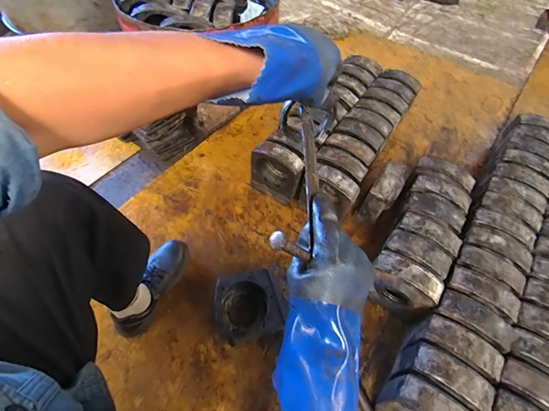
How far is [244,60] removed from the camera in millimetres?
294

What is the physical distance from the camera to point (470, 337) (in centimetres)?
68.2

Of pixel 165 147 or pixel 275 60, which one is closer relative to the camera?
pixel 275 60

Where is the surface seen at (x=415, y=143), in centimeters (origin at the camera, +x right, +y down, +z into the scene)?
(58.0, -25.6, 127.7)

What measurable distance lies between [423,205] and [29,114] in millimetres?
893

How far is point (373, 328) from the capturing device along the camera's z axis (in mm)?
850

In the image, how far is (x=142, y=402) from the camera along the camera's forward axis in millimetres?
728

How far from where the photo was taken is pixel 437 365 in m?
0.646

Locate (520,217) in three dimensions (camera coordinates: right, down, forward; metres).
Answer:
(0.698, 0.033, 0.875)

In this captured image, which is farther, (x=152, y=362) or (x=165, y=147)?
(x=165, y=147)

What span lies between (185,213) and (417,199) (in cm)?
71.7

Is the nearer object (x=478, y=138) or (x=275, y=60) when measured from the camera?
(x=275, y=60)

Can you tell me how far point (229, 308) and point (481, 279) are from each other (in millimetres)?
653

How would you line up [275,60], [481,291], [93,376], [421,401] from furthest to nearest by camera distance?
[481,291]
[421,401]
[93,376]
[275,60]

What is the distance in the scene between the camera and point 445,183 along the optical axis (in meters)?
0.923

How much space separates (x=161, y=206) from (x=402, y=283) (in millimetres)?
765

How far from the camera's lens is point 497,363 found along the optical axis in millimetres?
676

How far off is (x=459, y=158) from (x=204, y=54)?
1.265 m

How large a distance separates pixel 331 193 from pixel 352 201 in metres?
0.120

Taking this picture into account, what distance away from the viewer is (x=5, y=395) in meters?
0.253

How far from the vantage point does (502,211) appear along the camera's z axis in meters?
0.883

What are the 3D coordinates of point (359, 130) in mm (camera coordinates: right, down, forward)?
(281, -248, 1023)

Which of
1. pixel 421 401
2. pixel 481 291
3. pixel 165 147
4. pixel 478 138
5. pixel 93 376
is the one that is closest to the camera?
pixel 93 376
